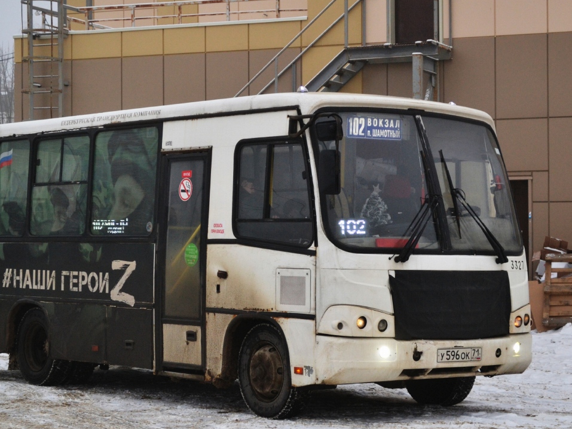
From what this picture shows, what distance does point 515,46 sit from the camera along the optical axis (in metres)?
23.2

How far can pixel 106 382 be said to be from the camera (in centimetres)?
1377

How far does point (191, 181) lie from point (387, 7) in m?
13.6

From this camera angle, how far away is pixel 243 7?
2976 cm

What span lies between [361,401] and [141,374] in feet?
12.9

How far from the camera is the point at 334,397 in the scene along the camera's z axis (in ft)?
39.7

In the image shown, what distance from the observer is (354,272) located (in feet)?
32.0

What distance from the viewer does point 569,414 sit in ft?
34.7

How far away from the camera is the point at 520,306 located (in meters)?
10.8

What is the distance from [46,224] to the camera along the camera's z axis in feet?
43.3

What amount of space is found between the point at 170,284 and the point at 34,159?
310 cm

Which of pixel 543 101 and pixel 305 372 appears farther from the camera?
pixel 543 101

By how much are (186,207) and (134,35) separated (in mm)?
16578

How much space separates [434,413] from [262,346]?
68.8 inches

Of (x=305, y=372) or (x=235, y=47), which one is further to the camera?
(x=235, y=47)

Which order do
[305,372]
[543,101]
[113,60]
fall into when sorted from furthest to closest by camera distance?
[113,60], [543,101], [305,372]

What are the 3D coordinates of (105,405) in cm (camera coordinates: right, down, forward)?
(-179, 191, 1141)

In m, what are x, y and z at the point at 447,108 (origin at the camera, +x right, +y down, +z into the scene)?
(1.51, -0.99, 10.82)

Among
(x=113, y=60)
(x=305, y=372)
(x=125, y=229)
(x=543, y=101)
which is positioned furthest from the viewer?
(x=113, y=60)

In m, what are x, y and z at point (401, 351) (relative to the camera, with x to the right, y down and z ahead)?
(0.98, 1.16, 9.80)

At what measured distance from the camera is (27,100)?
28.9 metres

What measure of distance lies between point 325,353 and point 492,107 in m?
14.6
